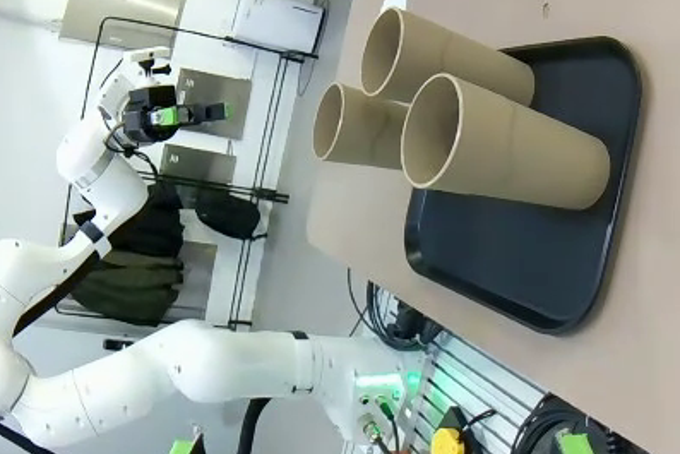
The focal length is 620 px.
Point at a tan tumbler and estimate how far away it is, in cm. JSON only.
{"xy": [471, 143], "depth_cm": 41.1}
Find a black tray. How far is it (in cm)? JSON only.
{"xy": [524, 259], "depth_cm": 57.6}
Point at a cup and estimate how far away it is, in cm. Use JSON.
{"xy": [357, 129], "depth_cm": 62.4}
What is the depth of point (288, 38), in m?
4.087
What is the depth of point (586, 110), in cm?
51.5
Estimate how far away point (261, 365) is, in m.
0.943
